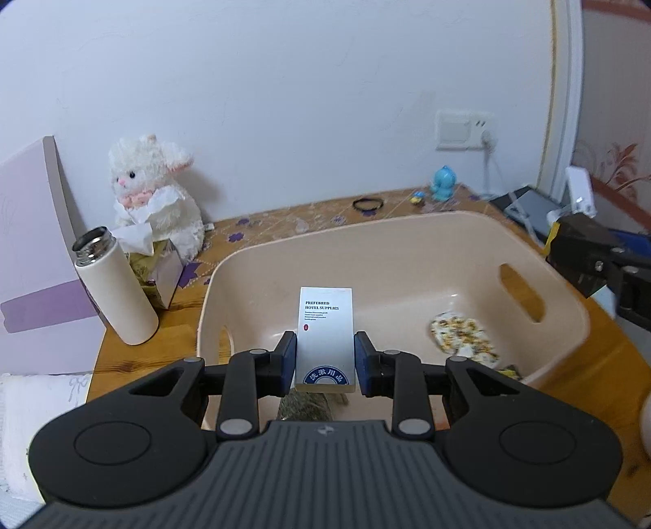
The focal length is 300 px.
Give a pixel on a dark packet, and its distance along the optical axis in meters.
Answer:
[305, 407], 0.246 meters

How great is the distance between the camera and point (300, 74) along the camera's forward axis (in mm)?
454

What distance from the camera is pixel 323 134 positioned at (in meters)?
0.53

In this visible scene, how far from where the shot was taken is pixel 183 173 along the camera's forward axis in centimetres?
50.8

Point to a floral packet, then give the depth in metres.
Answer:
(462, 336), 0.294 metres

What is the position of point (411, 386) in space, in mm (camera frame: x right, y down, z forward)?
(24, 34, 79)

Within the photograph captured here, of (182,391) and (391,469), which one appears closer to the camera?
(391,469)

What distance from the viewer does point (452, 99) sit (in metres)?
0.53

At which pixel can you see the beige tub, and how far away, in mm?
(407, 228), 310 mm

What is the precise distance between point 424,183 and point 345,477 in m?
0.68

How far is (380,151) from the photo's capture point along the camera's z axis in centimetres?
57.9

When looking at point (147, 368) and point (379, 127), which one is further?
point (379, 127)

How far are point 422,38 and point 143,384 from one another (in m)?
0.65

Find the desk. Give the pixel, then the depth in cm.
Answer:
[191, 293], 41.6 cm

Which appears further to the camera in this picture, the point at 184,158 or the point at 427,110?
the point at 427,110

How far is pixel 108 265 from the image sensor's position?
0.27 m

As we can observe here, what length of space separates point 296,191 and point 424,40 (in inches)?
16.17

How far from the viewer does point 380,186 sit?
2.056 feet

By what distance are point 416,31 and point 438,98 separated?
150 mm

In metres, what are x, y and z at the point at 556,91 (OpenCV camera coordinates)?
(0.621, -0.468, 0.536)

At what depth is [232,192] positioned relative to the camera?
0.56m
